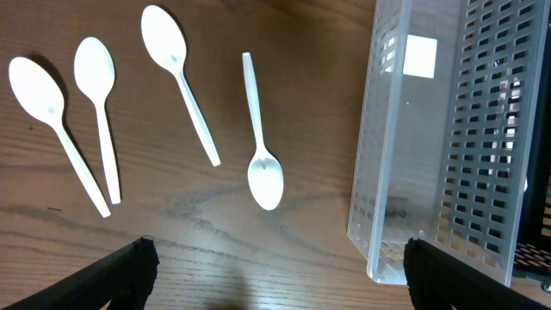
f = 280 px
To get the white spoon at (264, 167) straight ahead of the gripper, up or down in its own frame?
down
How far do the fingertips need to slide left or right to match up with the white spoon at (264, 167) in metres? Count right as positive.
-0.014
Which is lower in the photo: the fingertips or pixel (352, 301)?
pixel (352, 301)
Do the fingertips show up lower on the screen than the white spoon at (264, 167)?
yes
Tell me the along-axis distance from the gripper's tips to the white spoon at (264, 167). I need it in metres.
0.194
